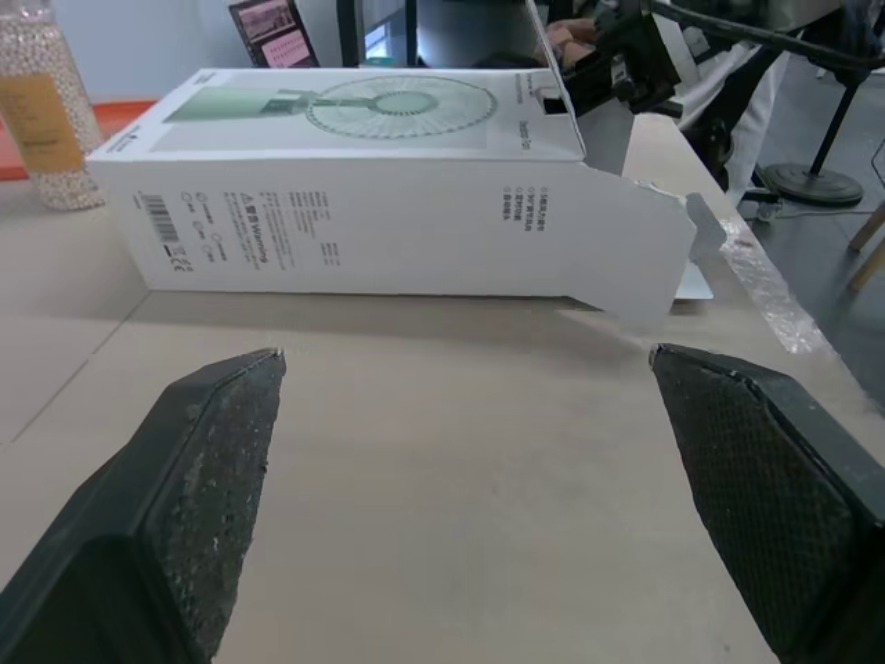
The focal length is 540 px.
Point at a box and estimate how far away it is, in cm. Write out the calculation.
Location: (375, 181)
Endpoints: (87, 160), (676, 199)
Size in the image = √((676 - 87)² + (199 - 160)²) = 590 px
Physical size ≈ 28.1 cm
Distance from the camera = focal length × physical size / size in the image = 540 × 28.1 / 590 = 25.7 cm
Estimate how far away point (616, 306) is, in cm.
29.1
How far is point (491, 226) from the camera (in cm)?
27.4
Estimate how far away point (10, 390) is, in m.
0.248
